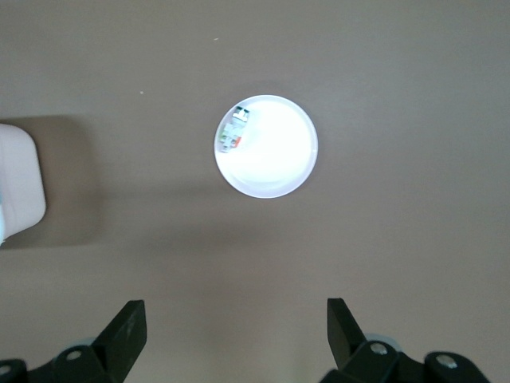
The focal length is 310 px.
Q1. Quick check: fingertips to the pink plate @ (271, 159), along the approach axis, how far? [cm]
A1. Still 41.9 cm.

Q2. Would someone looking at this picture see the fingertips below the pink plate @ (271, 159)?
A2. Yep.

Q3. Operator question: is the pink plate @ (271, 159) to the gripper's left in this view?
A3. Nope

